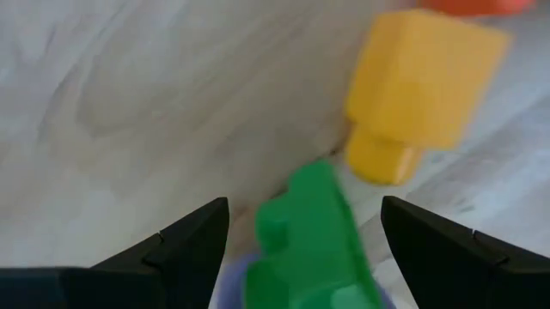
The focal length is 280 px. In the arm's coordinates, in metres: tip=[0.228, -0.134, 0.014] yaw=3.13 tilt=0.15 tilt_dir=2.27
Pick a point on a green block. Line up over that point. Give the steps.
Green block: at (310, 236)
Going straight down, the gripper lands at: (298, 191)
Gap right in the picture ≈ 0.002 m
Gap up in the picture ≈ -0.007 m
Picture right, in the arm's axes = (cos(yaw), sin(yaw)) = (cos(3.13), sin(3.13)) = (-1.000, 0.012)
Picture up, in the arm's axes = (-sin(yaw), cos(yaw)) = (-0.012, -1.000)
Move = gap right · picture right + gap up · picture up = 0.002 · (-1.000, 0.012) + (-0.007) · (-0.012, -1.000) = (-0.002, 0.007) m
New position = tip + move = (0.228, -0.134) + (-0.002, 0.007) = (0.226, -0.127) m
Distance to move = √((-0.002)² + 0.007²) = 0.007 m
Lined up before the move (within 0.02 m)? 0.007 < 0.02, so yes
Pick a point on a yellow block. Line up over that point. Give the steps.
Yellow block: at (422, 77)
Going straight down, the gripper lands at: (298, 191)
Gap right in the picture ≈ 0.043 m
Gap up in the picture ≈ 0.047 m
Picture right, in the arm's axes = (cos(yaw), sin(yaw)) = (cos(3.13), sin(3.13)) = (-1.000, 0.012)
Picture up, in the arm's axes = (-sin(yaw), cos(yaw)) = (-0.012, -1.000)
Move = gap right · picture right + gap up · picture up = 0.043 · (-1.000, 0.012) + 0.047 · (-0.012, -1.000) = (-0.044, -0.046) m
New position = tip + move = (0.228, -0.134) + (-0.044, -0.046) = (0.184, -0.180) m
Distance to move = √((-0.044)² + (-0.046)²) = 0.064 m
Lined up before the move (within 0.02 m)? 0.064 ≥ 0.02, so no
